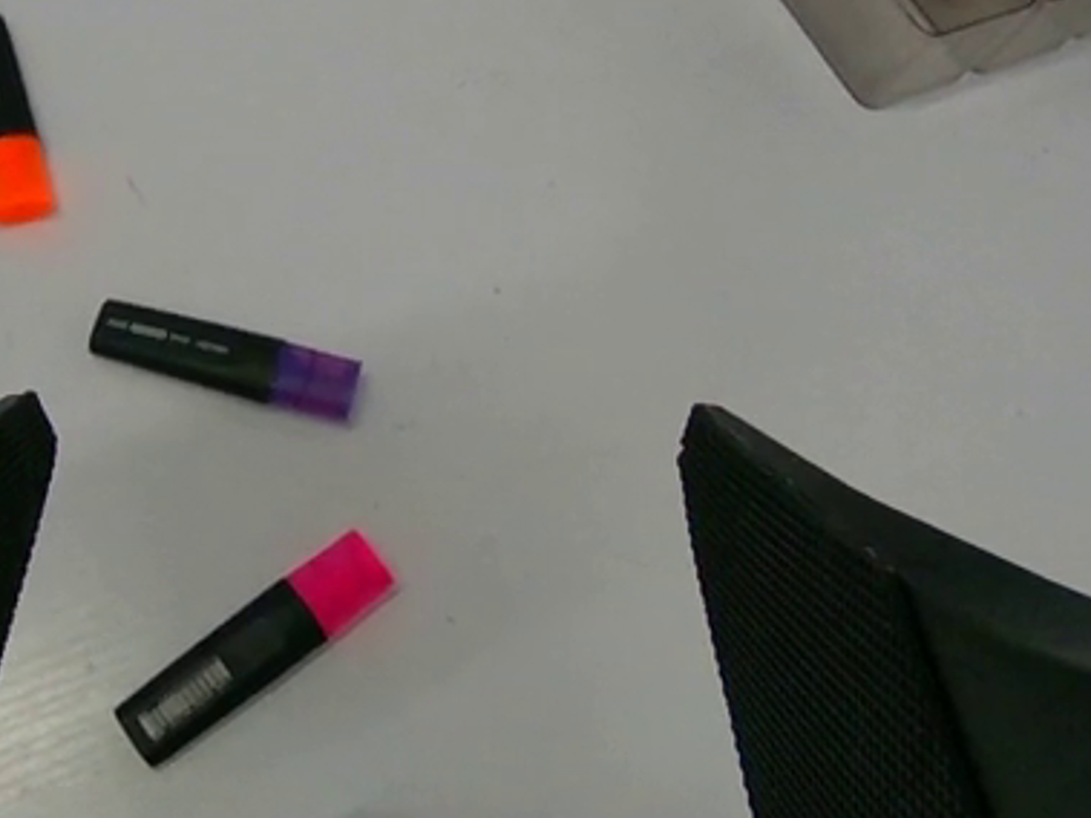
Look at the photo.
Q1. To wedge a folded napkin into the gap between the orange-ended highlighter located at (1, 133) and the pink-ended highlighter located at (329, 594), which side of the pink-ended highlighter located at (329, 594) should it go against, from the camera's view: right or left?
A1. left

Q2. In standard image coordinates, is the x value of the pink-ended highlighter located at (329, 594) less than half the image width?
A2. yes

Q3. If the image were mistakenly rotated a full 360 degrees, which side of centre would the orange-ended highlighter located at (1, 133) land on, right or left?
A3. left

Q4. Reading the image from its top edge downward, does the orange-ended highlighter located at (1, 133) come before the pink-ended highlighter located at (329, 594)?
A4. yes

